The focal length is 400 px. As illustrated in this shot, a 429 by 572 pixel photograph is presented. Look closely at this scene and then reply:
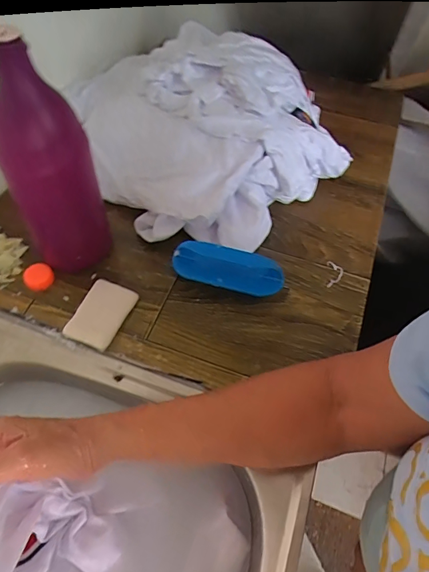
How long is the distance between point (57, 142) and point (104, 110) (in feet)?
0.747

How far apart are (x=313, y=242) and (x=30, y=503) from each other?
419mm

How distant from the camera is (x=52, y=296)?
45.8 cm

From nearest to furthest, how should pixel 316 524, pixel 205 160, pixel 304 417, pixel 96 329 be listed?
pixel 304 417 → pixel 96 329 → pixel 205 160 → pixel 316 524

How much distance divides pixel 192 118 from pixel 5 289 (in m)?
0.302

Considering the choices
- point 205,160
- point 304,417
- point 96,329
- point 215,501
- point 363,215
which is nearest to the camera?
point 304,417

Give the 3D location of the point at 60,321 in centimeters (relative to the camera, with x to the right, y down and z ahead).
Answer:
(-16.9, 3.9, 43.9)

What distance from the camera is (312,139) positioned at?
51.3cm

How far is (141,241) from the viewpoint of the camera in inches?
20.10

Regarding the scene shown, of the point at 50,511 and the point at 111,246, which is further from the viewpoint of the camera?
the point at 111,246

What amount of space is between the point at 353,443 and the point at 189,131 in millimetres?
387

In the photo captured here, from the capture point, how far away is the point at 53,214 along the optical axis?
41.6 cm

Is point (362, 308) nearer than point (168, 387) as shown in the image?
No

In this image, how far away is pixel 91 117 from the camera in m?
0.562

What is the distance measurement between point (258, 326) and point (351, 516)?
90.8 cm

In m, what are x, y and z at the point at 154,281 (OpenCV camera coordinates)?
(-0.072, -0.005, 0.478)

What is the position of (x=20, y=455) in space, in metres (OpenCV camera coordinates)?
(-0.136, 0.119, 0.282)

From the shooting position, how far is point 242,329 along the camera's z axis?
44.8 centimetres

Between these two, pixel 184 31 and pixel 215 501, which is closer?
pixel 215 501

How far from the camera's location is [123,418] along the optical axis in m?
0.328

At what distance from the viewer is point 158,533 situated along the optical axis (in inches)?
14.39

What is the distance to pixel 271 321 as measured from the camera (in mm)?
456

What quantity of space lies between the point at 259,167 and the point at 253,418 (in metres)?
0.294
